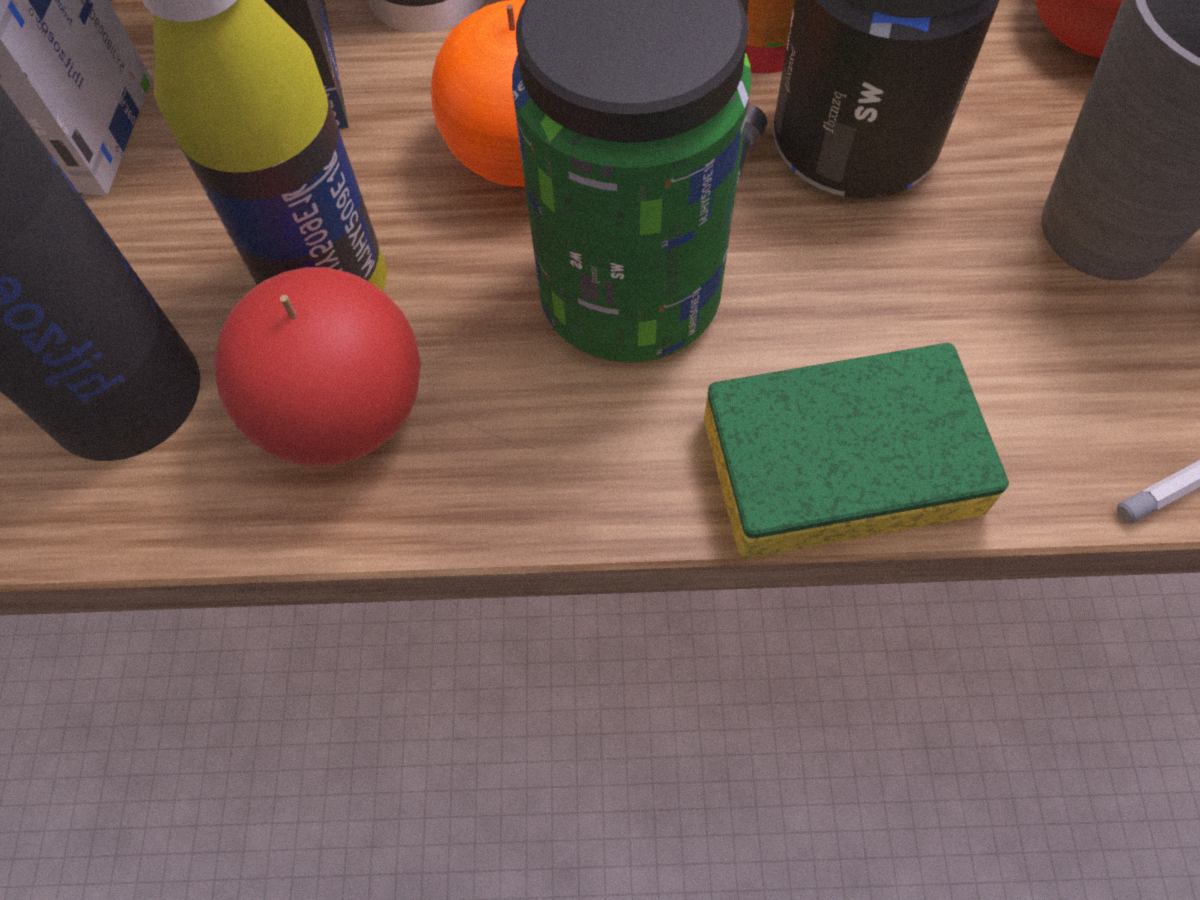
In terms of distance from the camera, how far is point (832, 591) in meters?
1.012

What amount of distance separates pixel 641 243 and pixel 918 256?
0.487ft

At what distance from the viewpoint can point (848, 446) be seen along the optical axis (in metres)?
0.350

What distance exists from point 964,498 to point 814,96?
0.537 ft

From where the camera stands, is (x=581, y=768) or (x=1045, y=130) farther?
(x=581, y=768)

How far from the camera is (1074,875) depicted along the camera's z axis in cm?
89.2

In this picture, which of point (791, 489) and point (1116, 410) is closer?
point (791, 489)

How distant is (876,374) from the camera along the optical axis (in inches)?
14.27

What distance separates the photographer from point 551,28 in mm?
292

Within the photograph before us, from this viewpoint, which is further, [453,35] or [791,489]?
[453,35]

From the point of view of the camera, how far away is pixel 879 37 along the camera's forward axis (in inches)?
13.85

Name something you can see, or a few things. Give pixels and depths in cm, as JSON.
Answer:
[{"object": "sponge", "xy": [851, 449], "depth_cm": 35.0}]

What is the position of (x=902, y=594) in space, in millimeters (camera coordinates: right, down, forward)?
(299, 143, 1009)

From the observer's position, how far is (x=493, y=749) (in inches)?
37.48

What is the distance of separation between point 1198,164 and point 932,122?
0.093m

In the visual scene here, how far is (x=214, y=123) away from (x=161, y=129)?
17.6 cm

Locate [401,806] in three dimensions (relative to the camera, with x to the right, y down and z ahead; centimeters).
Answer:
(-18.1, 32.5, 93.1)

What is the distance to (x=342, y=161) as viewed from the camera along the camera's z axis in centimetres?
35.3
